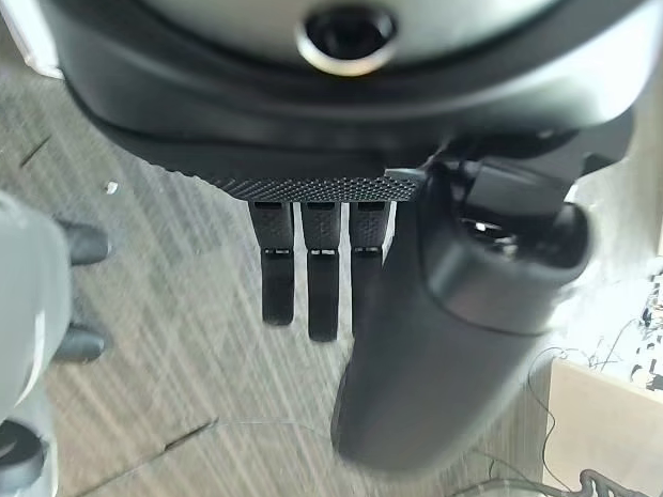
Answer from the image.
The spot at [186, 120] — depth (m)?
0.051m.
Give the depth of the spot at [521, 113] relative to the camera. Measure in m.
0.047m.
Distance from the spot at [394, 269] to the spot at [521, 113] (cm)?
3.4cm.
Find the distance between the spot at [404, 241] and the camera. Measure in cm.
6.3cm.
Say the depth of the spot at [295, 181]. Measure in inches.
3.6in.
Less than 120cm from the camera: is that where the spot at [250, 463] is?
Yes.
